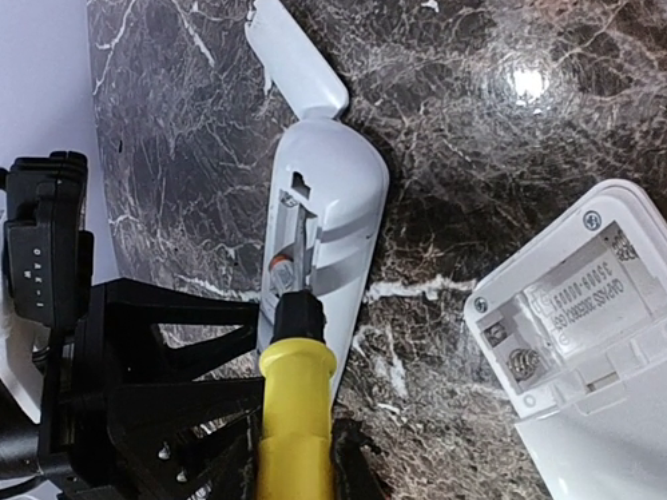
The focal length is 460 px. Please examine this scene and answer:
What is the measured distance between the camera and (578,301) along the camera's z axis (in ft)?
0.316

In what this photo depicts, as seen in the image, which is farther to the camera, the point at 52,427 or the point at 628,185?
the point at 52,427

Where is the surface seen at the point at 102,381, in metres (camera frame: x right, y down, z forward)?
(-0.084, 0.050, 0.149)

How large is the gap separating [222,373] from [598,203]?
0.277 metres

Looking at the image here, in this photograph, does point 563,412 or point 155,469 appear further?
point 155,469

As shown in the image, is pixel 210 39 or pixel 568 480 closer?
pixel 568 480

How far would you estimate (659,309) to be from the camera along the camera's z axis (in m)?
0.077

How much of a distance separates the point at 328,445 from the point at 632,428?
0.211ft

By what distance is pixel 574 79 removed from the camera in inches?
3.46

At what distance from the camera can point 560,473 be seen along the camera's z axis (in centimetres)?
9.3

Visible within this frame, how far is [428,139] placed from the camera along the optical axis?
12.6 centimetres

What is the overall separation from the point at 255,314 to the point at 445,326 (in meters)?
0.099

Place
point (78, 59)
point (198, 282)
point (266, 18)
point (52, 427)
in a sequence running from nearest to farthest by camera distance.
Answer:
point (52, 427), point (266, 18), point (198, 282), point (78, 59)

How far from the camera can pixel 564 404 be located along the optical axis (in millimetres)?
91

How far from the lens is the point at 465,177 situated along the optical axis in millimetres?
119

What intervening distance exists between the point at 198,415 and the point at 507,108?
5.40 inches

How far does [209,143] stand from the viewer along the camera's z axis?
239 mm

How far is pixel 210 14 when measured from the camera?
0.683ft

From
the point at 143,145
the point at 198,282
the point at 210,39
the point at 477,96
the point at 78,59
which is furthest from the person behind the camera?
the point at 78,59

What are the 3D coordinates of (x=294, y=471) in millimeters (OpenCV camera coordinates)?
(-6, 41, 77)

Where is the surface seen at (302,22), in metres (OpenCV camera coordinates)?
(-0.010, -0.084, 0.154)

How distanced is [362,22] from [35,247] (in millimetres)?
121

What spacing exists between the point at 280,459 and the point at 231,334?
0.140 meters
